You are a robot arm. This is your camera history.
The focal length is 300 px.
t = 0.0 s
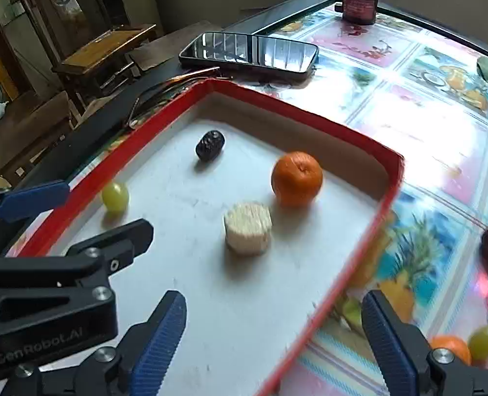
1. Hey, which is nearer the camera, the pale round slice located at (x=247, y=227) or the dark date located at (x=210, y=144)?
pale round slice
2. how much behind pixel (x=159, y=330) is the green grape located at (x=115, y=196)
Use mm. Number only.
134
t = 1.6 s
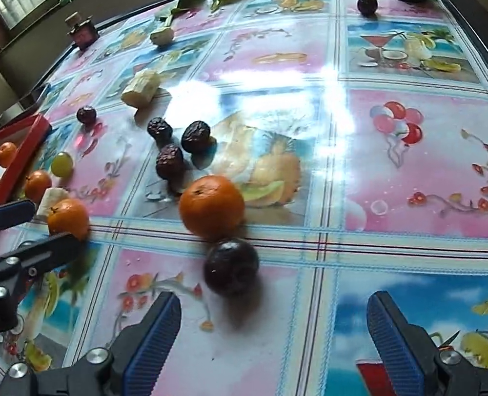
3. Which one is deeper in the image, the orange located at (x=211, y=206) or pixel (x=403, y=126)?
pixel (x=403, y=126)
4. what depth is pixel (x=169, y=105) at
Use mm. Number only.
273
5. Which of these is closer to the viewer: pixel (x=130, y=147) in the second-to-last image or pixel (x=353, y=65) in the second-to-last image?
pixel (x=130, y=147) in the second-to-last image
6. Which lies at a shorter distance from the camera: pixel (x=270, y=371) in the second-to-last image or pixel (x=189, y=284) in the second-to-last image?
pixel (x=270, y=371) in the second-to-last image
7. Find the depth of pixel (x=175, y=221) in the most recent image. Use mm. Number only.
193
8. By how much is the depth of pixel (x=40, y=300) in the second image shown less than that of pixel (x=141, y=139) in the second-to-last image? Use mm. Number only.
59
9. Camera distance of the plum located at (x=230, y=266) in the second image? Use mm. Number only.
140
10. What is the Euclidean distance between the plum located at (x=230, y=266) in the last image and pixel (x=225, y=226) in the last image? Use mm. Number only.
27
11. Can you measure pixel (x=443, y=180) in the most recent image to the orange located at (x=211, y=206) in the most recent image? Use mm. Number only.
137
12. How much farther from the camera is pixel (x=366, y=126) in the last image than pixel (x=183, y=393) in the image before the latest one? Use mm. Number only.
42
